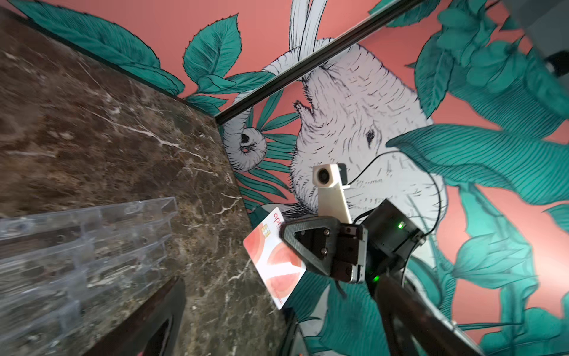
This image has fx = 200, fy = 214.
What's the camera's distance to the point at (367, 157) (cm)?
66.0 centimetres
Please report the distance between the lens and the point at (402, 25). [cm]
64.7 centimetres
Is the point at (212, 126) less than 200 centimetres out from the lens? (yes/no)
yes
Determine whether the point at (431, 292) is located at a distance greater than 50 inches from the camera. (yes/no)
no
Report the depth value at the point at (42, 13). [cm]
32.5 centimetres
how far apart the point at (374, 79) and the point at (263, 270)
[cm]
69.1 centimetres
